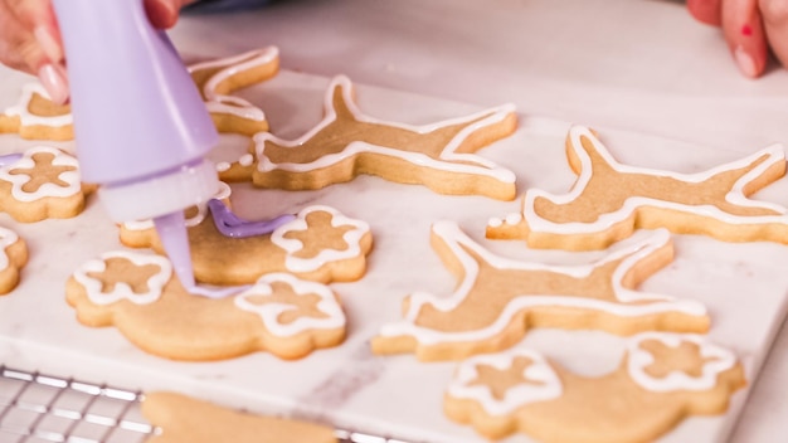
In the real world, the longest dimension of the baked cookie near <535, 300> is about 10.0 cm.
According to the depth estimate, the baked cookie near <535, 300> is 50.9 cm from the camera.
